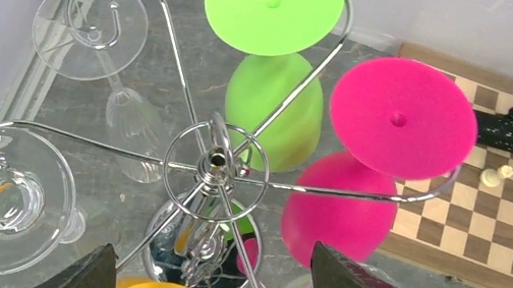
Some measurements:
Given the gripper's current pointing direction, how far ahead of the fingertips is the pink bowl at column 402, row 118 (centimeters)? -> Close to 10.1 cm.
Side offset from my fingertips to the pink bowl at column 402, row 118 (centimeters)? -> 9.9 cm to the right or so.
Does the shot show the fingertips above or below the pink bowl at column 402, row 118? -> In the shot, the fingertips are below the pink bowl at column 402, row 118.
